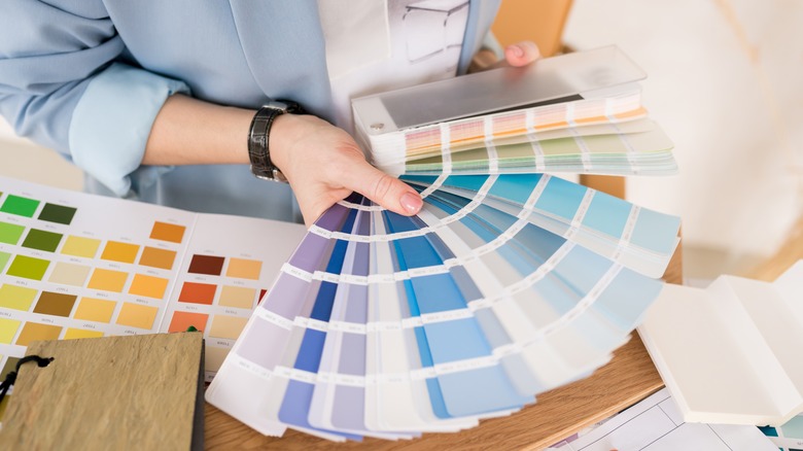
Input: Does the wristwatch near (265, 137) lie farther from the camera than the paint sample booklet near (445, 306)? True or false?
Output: True
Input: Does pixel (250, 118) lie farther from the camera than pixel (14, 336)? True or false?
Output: True
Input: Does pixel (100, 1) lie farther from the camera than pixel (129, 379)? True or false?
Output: True
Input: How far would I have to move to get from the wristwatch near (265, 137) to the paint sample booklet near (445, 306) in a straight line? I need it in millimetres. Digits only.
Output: 232
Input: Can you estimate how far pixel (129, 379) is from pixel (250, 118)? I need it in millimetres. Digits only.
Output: 254
